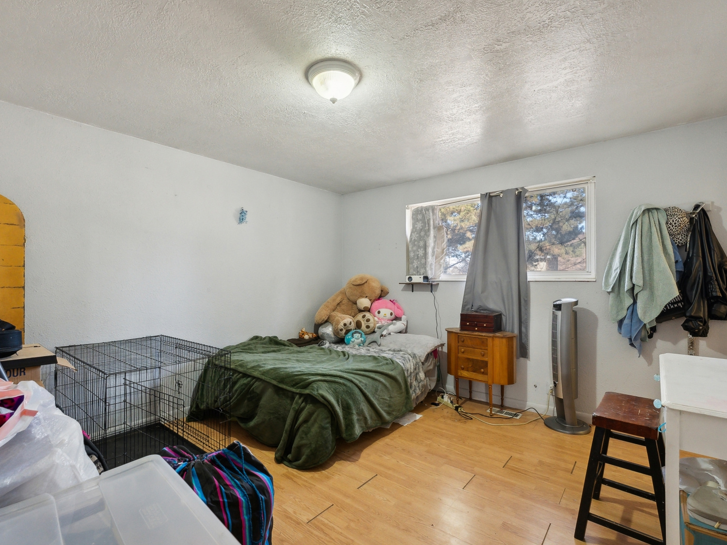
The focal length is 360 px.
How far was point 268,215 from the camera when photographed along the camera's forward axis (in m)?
3.87

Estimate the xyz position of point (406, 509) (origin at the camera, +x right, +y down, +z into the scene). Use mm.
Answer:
(226, 1257, 1901)

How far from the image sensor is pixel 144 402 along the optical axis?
2848mm

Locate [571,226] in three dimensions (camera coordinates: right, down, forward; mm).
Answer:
(1811, -395, 3243)

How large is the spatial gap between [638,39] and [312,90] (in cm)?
165

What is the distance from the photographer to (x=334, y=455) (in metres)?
2.47

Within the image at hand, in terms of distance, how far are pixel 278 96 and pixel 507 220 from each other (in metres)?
2.30

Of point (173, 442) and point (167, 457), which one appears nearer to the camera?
point (167, 457)

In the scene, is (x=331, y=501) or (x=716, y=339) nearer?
(x=331, y=501)

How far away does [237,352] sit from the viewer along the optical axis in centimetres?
325

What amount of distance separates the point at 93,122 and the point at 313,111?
1.62 meters

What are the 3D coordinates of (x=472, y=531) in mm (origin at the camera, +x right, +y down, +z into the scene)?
(527, 1257, 1753)

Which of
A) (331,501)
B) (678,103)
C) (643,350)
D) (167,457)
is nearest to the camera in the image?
(167,457)

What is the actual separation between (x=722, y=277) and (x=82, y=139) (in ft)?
15.0

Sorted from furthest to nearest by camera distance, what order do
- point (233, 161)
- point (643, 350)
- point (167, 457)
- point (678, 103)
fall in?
point (233, 161), point (643, 350), point (678, 103), point (167, 457)

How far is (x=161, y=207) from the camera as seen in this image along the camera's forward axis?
9.88ft

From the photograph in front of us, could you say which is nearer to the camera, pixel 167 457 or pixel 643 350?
pixel 167 457

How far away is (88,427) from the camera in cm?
246

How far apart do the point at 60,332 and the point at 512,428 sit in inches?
137

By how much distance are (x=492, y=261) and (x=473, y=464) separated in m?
1.87

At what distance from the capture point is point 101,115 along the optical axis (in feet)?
8.08

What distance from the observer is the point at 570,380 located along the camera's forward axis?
114 inches

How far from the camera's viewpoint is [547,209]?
3356mm
